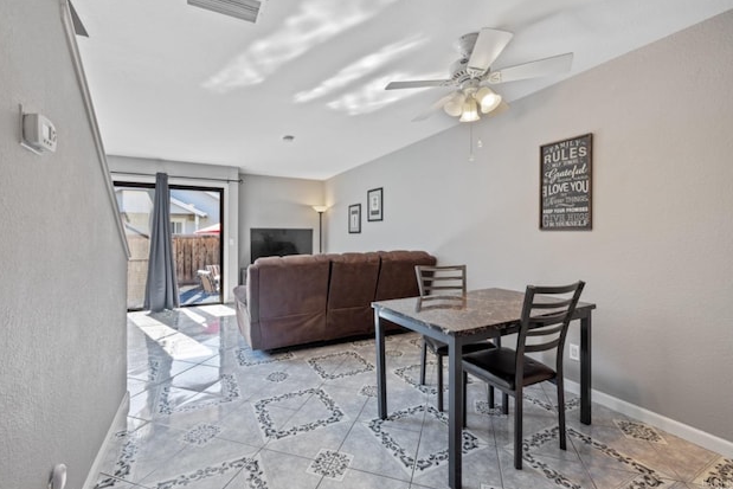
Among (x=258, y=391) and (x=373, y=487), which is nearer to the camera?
(x=373, y=487)

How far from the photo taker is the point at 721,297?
1.80 m

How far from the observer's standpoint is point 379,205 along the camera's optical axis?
16.5 feet

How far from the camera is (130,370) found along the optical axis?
2783 mm

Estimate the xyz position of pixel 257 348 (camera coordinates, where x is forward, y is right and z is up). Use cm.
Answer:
(311, -105, -100)

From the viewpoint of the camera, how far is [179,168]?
525 cm

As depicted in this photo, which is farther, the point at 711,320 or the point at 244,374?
the point at 244,374

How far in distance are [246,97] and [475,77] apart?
6.29 feet

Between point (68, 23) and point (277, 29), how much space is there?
1000 millimetres

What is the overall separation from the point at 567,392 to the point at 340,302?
2.10 meters

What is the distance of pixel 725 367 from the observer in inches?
70.1

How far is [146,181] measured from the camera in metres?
5.07

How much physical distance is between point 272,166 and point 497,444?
507 centimetres

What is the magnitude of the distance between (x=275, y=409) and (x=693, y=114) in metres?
3.12

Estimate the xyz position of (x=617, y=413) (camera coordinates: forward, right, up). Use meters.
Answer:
(2.16, 1.66, -1.12)

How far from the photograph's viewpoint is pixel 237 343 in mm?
3503

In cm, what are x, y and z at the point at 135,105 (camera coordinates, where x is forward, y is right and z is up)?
(305, -216, 129)

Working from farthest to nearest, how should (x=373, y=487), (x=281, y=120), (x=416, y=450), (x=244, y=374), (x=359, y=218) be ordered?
(x=359, y=218) > (x=281, y=120) > (x=244, y=374) > (x=416, y=450) > (x=373, y=487)

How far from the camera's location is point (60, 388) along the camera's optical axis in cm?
118

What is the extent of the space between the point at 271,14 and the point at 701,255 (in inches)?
109

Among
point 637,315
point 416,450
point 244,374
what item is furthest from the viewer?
point 244,374

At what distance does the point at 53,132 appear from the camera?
1.09 metres

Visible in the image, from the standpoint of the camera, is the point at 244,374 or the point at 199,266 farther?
the point at 199,266
